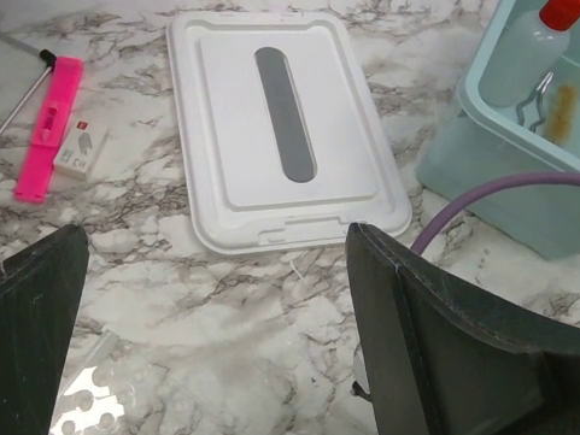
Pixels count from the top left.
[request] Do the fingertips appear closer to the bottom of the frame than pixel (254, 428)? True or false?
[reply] False.
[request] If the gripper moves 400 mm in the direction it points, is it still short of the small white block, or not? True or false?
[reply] False.
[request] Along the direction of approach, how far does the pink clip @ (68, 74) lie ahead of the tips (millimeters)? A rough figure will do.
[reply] For the fingertips to be even with the pink clip @ (68, 74), the arm must advance 327 mm.
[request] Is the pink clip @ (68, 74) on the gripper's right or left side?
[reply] Compared with the jaws, the pink clip @ (68, 74) is off to the left.
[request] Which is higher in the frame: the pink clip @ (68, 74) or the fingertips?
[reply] In the frame, the pink clip @ (68, 74) appears higher than the fingertips.
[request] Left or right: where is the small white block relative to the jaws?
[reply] Relative to the gripper, the small white block is on the left.
